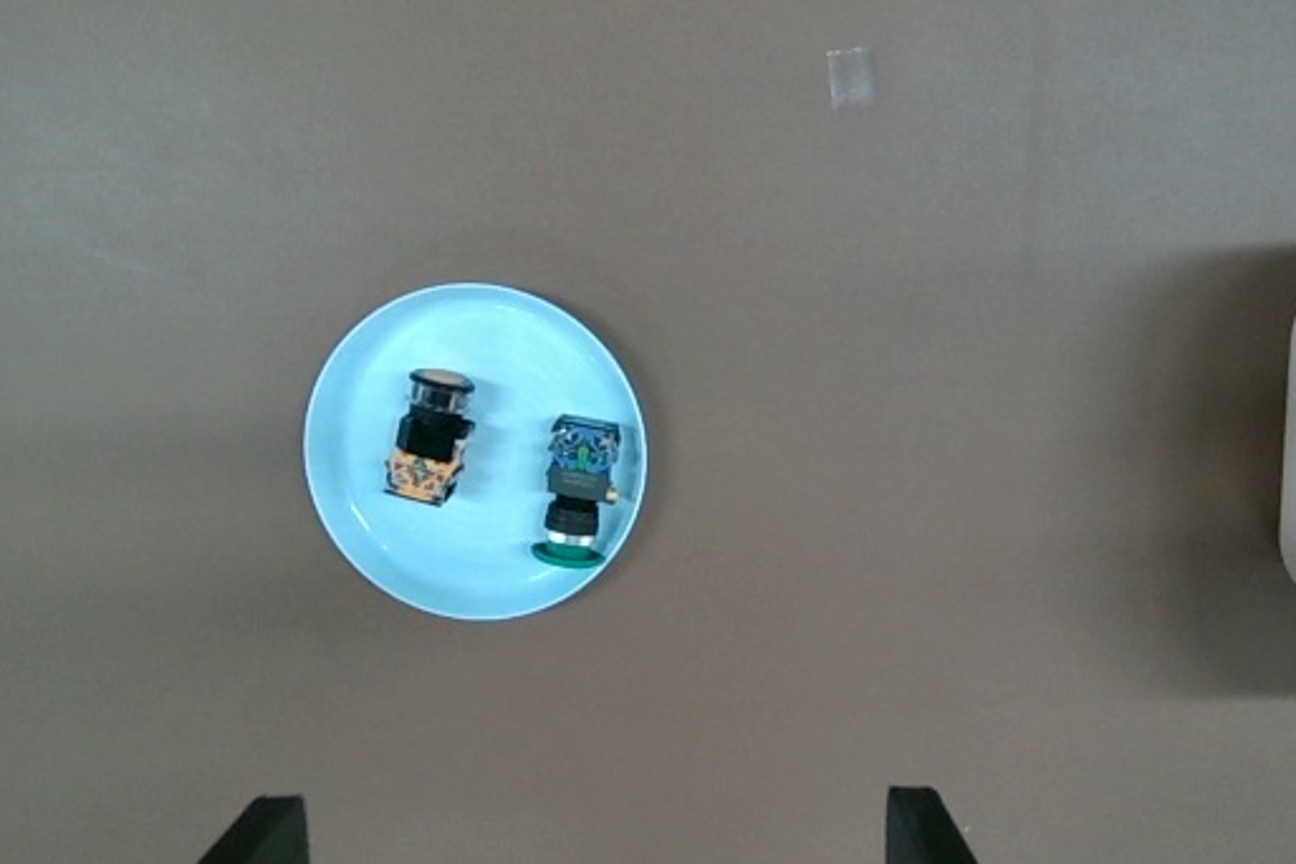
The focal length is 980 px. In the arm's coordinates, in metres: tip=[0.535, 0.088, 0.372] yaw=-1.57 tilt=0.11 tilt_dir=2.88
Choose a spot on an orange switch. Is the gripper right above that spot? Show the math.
Orange switch: pixel (428, 443)
Going straight down, the gripper lands at: (666, 418)
Gap right in the image ≈ -0.123 m
Gap up in the image ≈ -0.005 m
Image right, in the arm's axes = (cos(yaw), sin(yaw)) = (cos(-1.57), sin(-1.57)) = (0.001, -1.000)
Image up, in the arm's axes = (-sin(yaw), cos(yaw)) = (1.000, 0.001)
Move = gap right × image right + gap up × image up = -0.123 × (0.001, -1.000) + (-0.005) × (1.000, 0.001) = (-0.005, 0.123) m
Target = tip + move = (0.535, 0.088) + (-0.005, 0.123) = (0.530, 0.211) m
Length of the move = √((-0.005)² + 0.123²) = 0.123 m
Lined up (within 0.02 m)? 0.123 ≥ 0.02, so no
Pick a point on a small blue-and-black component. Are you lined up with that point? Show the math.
Small blue-and-black component: pixel (577, 488)
Going straight down, the gripper lands at: (666, 418)
Gap right in the image ≈ -0.046 m
Gap up in the image ≈ -0.030 m
Image right, in the arm's axes = (cos(yaw), sin(yaw)) = (cos(-1.57), sin(-1.57)) = (0.001, -1.000)
Image up, in the arm's axes = (-sin(yaw), cos(yaw)) = (1.000, 0.001)
Move = gap right × image right + gap up × image up = -0.046 × (0.001, -1.000) + (-0.030) × (1.000, 0.001) = (-0.030, 0.046) m
Target = tip + move = (0.535, 0.088) + (-0.030, 0.046) = (0.505, 0.134) m
Length of the move = √((-0.030)² + 0.046²) = 0.055 m
Lined up (within 0.02 m)? 0.055 ≥ 0.02, so no
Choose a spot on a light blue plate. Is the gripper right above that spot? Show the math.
Light blue plate: pixel (481, 577)
Going straight down, the gripper lands at: (666, 418)
Gap right in the image ≈ -0.105 m
Gap up in the image ≈ -0.087 m
Image right, in the arm's axes = (cos(yaw), sin(yaw)) = (cos(-1.57), sin(-1.57)) = (0.001, -1.000)
Image up, in the arm's axes = (-sin(yaw), cos(yaw)) = (1.000, 0.001)
Move = gap right × image right + gap up × image up = -0.105 × (0.001, -1.000) + (-0.087) × (1.000, 0.001) = (-0.087, 0.105) m
Target = tip + move = (0.535, 0.088) + (-0.087, 0.105) = (0.448, 0.193) m
Length of the move = √((-0.087)² + 0.105²) = 0.136 m
Lined up (within 0.02 m)? 0.136 ≥ 0.02, so no
